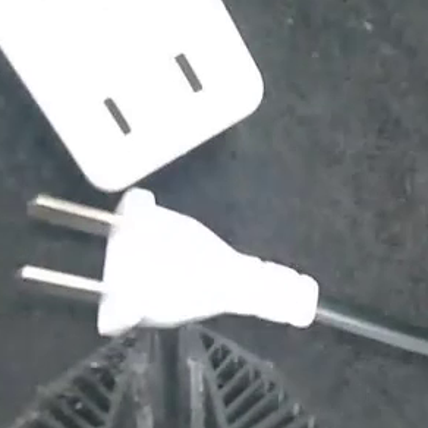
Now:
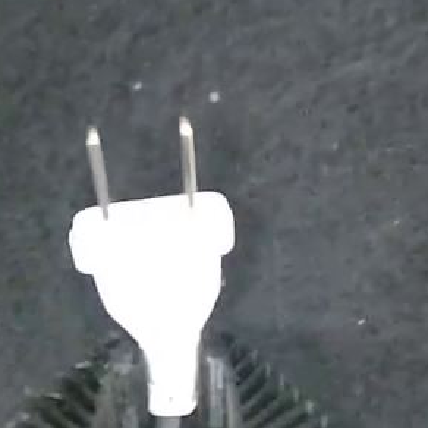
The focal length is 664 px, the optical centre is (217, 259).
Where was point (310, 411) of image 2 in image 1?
on the gripper
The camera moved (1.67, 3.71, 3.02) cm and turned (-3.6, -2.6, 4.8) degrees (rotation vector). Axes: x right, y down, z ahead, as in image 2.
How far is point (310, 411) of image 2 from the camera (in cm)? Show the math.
Same point in image 1: it moves with the camera, so can't triangulate
Estimated depth ~ 10.0 cm
